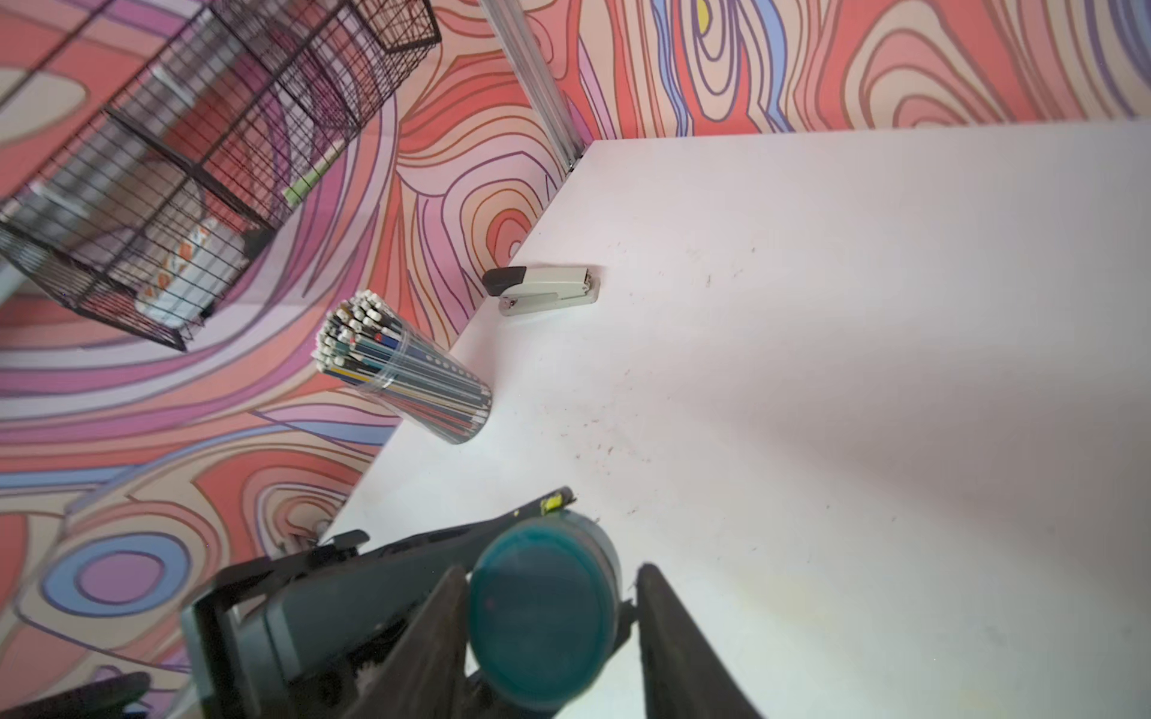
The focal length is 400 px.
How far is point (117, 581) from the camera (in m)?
0.46
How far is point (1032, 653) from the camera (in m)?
0.21
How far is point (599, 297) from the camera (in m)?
0.49
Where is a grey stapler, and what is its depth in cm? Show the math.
Pixel: (541, 288)
Opposite edges: (488, 294), (596, 279)
Size in pixels = √((596 - 488)² + (294 - 279)²) = 109 px
Real size ≈ 14.5 cm
Distance = focal length · real size / size in pixels = 400 · 14.5 / 109 = 53.2 cm
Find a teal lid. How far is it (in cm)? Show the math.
Pixel: (541, 612)
Opposite edges: (469, 612), (615, 612)
Size in pixels = 615 - 469 = 146 px
Real size ≈ 3.1 cm
Distance = focal length · real size / size in pixels = 400 · 3.1 / 146 = 8.5 cm
